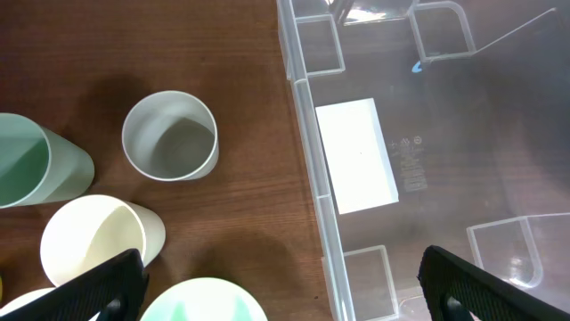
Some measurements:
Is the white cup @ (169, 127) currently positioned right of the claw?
no
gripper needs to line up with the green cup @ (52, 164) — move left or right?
left
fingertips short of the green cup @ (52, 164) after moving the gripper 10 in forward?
no
